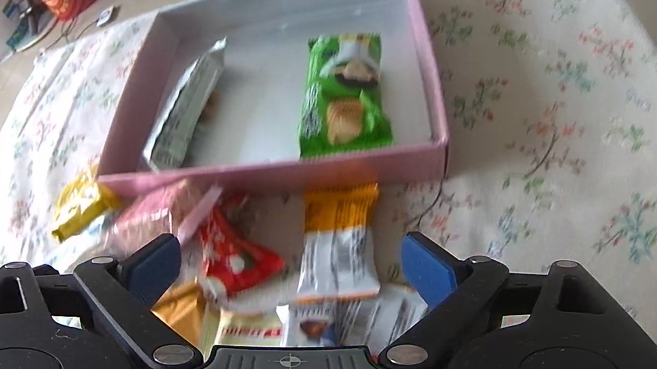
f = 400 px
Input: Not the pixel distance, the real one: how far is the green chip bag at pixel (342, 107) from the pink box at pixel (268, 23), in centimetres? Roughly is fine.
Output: 17 centimetres or so.
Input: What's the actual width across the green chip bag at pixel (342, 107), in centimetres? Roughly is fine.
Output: roughly 4 centimetres
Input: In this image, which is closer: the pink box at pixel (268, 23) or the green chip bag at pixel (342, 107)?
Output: The green chip bag is nearer the lens.
